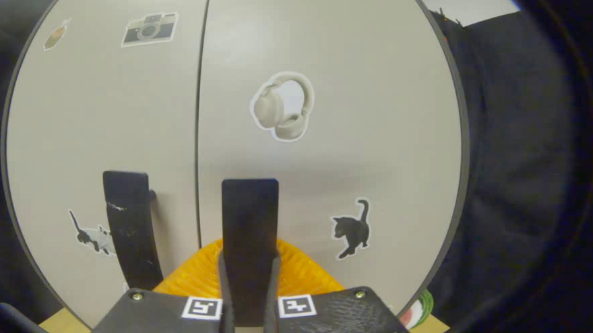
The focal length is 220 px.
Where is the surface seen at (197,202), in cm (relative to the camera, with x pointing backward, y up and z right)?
(-13.9, -3.0, -6.8)

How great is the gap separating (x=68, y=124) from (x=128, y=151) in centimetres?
8.0

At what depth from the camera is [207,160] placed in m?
0.14

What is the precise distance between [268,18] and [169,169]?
0.524 feet

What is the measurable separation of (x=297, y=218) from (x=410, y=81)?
0.17 m

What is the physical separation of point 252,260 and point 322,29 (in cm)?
20.3

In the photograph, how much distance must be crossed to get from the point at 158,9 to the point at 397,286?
0.41 meters

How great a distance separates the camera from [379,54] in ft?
0.53

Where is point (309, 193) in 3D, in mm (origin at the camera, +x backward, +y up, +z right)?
(-157, -22, 10)

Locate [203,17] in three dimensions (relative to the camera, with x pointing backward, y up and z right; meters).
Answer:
(-0.125, 0.142, -0.069)

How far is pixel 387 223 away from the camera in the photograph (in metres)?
0.18

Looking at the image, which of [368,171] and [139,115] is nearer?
[139,115]

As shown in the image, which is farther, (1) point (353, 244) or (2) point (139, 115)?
(1) point (353, 244)

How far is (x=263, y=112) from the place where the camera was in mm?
144

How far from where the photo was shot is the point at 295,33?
14.5 centimetres

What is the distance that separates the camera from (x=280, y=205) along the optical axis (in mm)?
153

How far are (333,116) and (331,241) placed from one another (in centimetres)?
11.2

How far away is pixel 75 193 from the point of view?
0.365ft

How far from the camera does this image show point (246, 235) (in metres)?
0.11

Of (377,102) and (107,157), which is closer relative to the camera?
(107,157)

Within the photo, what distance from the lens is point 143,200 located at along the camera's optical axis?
0.10 m
